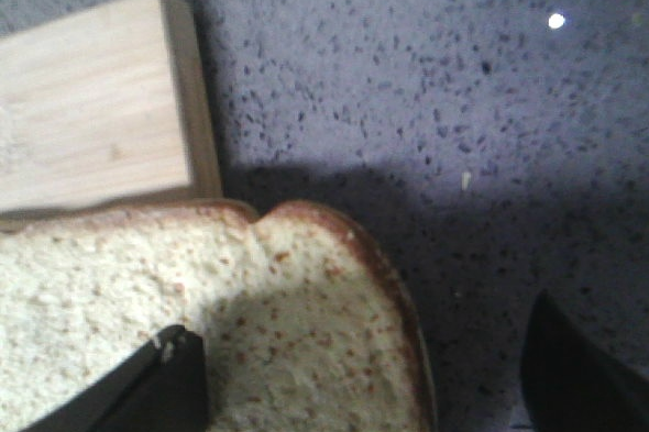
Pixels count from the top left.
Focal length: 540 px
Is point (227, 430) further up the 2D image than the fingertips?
no
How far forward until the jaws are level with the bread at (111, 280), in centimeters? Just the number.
1.9
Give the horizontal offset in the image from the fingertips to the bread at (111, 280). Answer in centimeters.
left: 5.9
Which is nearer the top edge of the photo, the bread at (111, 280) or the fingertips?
the bread at (111, 280)
